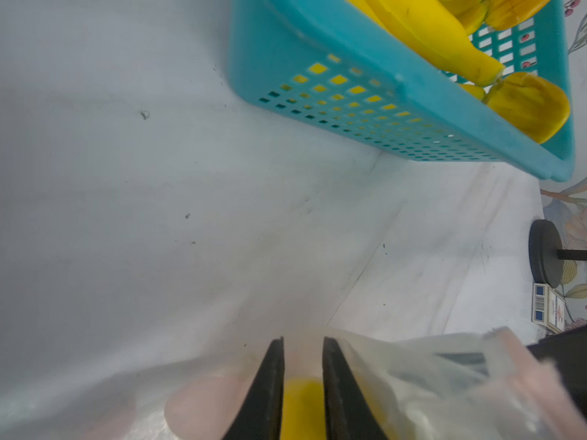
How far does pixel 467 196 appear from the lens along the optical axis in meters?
0.292

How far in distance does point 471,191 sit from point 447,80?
0.279 metres

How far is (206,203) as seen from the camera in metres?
0.138

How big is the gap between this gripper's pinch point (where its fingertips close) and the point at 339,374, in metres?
0.024

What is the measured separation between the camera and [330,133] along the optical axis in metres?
0.186

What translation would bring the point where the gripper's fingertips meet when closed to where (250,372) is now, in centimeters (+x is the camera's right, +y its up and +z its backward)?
(-2.9, -3.5, -5.1)

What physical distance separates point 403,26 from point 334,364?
0.577ft

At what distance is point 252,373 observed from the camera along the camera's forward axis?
0.148 m

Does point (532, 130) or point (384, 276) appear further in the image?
point (384, 276)

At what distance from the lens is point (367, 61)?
6.4 centimetres

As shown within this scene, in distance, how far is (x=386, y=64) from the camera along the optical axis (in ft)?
0.215

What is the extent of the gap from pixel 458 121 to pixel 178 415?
0.579 ft

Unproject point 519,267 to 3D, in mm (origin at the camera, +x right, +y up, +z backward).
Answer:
(349, -69, -366)

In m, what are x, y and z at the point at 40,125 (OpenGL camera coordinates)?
(-0.104, 0.036, -0.106)

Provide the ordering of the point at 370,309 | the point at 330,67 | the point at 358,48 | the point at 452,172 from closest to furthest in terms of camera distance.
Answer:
the point at 358,48, the point at 330,67, the point at 370,309, the point at 452,172

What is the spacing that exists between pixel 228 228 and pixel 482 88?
18.5cm

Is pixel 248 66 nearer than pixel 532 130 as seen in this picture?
Yes

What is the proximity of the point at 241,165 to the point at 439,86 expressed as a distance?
10.6 centimetres

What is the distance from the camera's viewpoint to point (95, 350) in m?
0.113

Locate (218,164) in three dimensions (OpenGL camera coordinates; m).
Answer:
(-0.042, 0.030, -0.142)

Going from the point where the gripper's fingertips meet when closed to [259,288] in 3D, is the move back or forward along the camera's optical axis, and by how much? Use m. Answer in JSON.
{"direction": "forward", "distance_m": 0.056}

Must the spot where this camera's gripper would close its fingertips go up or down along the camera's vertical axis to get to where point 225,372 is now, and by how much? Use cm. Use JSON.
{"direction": "down", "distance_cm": 3.1}

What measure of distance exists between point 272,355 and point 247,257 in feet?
0.232

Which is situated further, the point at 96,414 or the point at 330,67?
the point at 96,414

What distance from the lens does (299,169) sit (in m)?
0.169

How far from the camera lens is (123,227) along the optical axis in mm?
119

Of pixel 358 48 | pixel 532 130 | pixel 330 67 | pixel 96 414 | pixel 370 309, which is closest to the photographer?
pixel 358 48
